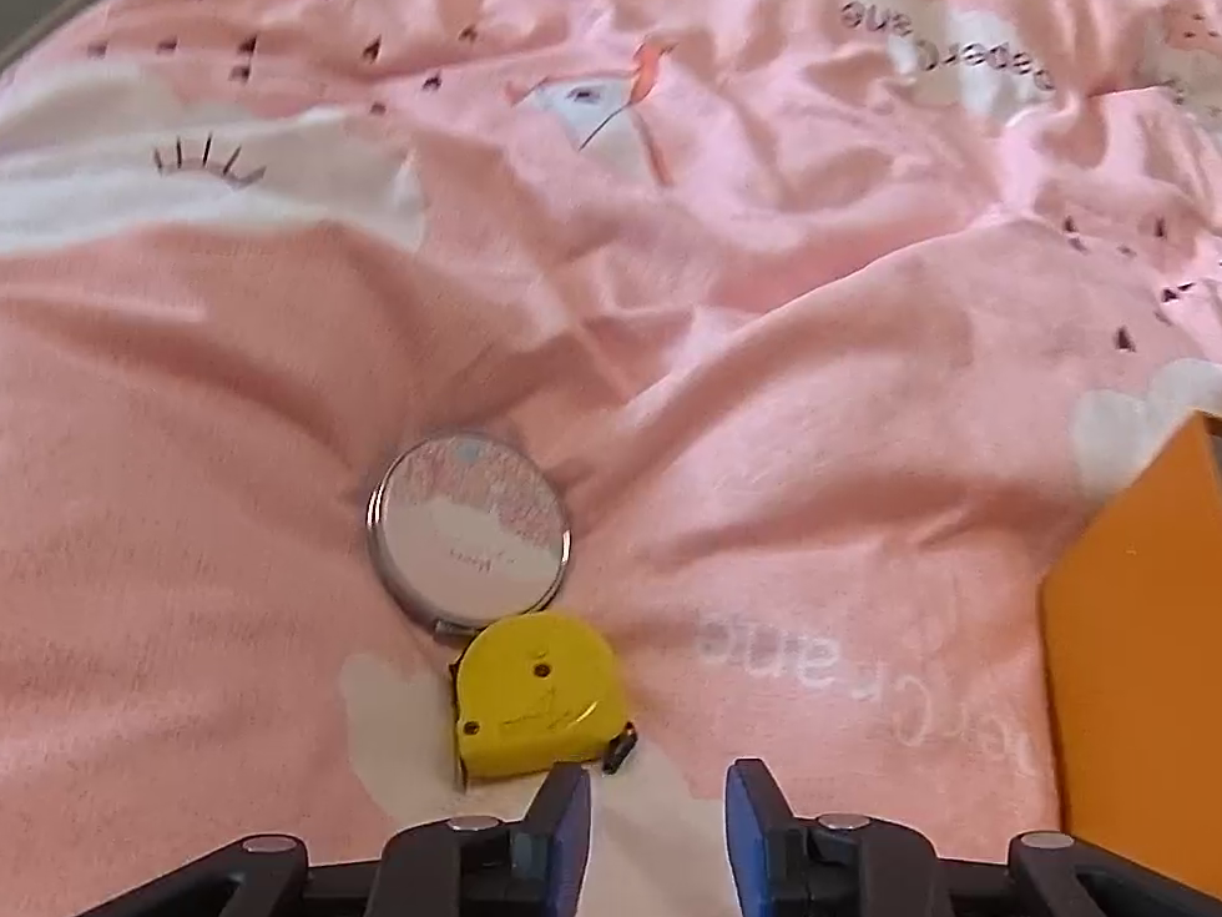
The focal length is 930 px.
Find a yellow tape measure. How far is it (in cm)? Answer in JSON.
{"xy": [534, 691], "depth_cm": 28.8}
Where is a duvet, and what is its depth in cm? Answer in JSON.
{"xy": [787, 205], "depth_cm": 41.1}
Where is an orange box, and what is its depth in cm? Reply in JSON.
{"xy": [1149, 679], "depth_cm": 27.8}
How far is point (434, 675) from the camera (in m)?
0.29
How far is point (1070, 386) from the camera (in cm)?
37.9
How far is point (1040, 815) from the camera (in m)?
0.30
